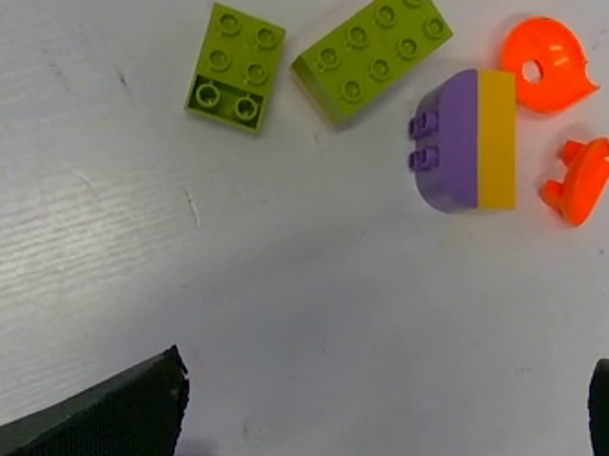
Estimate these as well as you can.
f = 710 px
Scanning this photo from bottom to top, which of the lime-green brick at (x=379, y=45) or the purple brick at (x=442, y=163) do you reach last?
The lime-green brick.

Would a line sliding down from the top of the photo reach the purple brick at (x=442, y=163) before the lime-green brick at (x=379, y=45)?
No.

